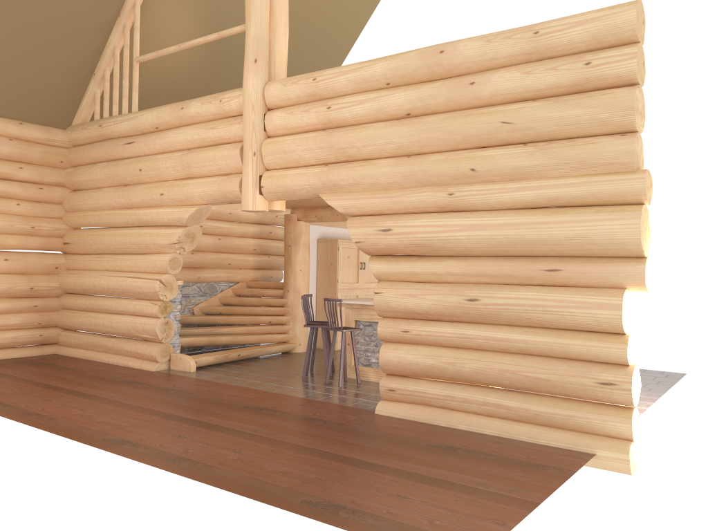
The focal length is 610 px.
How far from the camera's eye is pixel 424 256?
7515 millimetres

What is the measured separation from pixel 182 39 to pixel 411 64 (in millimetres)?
6761

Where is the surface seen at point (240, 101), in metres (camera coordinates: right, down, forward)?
(-1.70, -2.47, 9.21)

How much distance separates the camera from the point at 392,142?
759cm

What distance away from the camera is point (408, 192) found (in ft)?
24.5

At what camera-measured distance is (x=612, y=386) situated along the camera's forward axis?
19.7ft

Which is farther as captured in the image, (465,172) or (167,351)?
(167,351)

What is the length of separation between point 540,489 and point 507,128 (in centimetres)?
375

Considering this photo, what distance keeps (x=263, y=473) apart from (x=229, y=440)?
1.10 meters

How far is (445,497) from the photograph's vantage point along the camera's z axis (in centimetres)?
480

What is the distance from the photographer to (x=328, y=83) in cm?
823

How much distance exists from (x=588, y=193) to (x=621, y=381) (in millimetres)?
1890

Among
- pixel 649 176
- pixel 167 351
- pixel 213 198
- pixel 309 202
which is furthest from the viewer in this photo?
pixel 309 202

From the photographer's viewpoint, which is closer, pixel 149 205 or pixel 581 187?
pixel 581 187

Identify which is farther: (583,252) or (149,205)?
(149,205)

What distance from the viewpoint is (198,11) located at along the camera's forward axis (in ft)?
40.0

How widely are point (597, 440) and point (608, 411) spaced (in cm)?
31

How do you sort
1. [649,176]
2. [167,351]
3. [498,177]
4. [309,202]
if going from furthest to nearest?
[309,202] > [167,351] > [498,177] > [649,176]

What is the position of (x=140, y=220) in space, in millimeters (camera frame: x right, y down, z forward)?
(-3708, -785, 10625)

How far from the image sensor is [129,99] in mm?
12534

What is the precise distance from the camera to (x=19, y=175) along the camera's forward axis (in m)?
11.3

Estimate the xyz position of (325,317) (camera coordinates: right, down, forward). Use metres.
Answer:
(-0.63, 1.13, 13.45)

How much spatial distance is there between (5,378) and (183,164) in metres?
4.25
